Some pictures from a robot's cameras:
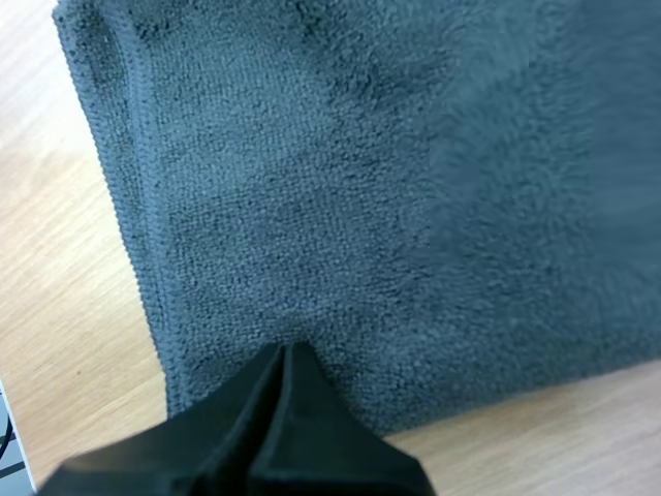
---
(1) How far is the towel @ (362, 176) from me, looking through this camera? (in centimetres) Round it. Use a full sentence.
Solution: The towel @ (362, 176) is at a depth of 11 cm.
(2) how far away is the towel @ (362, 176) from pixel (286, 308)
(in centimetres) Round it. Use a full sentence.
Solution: From pixel (286, 308) to the towel @ (362, 176) it is 4 cm.
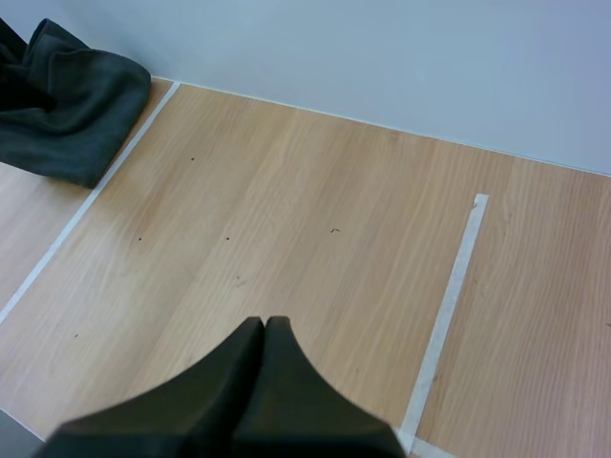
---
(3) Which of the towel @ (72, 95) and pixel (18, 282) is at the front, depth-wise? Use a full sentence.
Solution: Of the two, the towel @ (72, 95) and pixel (18, 282), the one nearest the camera is pixel (18, 282).
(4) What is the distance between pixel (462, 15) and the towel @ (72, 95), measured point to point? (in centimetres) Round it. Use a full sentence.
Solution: A string stretched from pixel (462, 15) to the towel @ (72, 95) would measure 51 cm.
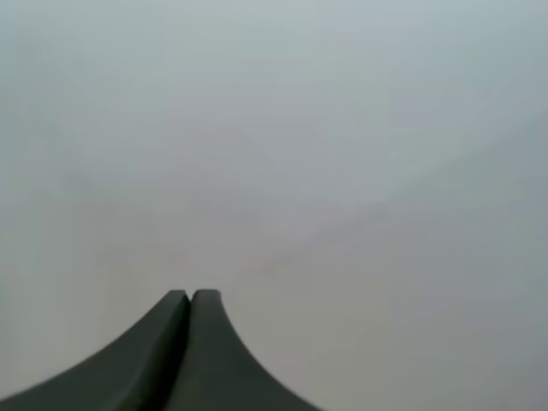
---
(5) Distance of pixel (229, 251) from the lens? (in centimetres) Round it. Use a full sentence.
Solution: The depth of pixel (229, 251) is 47 cm.
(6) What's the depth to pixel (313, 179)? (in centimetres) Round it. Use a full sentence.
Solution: Looking through the camera, pixel (313, 179) is about 43 cm away.
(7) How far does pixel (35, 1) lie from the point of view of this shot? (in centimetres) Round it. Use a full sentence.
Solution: Pixel (35, 1) is at a depth of 40 cm.
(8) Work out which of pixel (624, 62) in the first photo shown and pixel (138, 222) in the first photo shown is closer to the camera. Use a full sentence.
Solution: Of pixel (624, 62) in the first photo shown and pixel (138, 222) in the first photo shown, the one in front from the camera's view is pixel (624, 62) in the first photo shown.
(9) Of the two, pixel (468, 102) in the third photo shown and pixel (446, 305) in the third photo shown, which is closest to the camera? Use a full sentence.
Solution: Out of pixel (468, 102) in the third photo shown and pixel (446, 305) in the third photo shown, closest to the camera is pixel (468, 102) in the third photo shown.
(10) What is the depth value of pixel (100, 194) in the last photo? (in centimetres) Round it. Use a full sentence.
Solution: Relative to the camera, pixel (100, 194) in the last photo sits at a depth of 46 cm.
